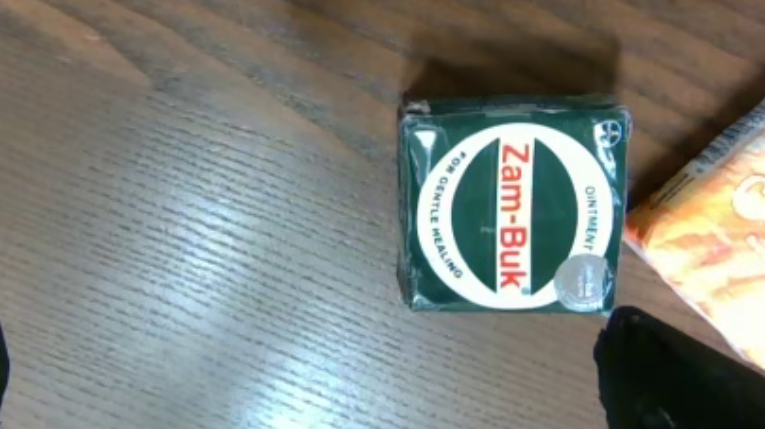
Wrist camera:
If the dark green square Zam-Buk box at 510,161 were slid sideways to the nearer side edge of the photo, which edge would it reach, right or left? right
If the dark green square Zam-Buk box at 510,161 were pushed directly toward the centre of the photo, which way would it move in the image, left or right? left
